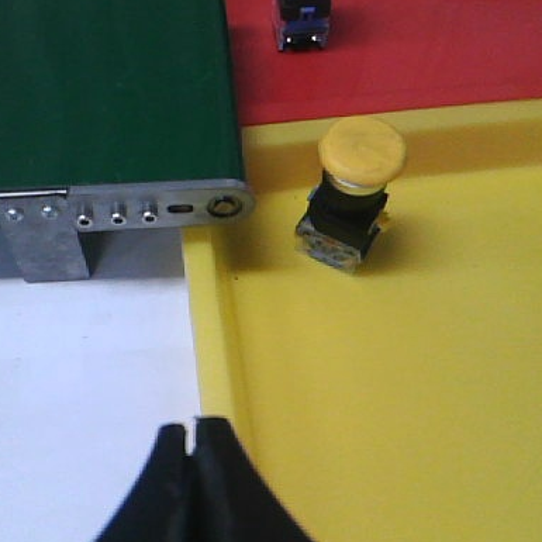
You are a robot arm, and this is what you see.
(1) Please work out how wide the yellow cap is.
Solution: 35 millimeters
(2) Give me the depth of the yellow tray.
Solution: 318 millimeters
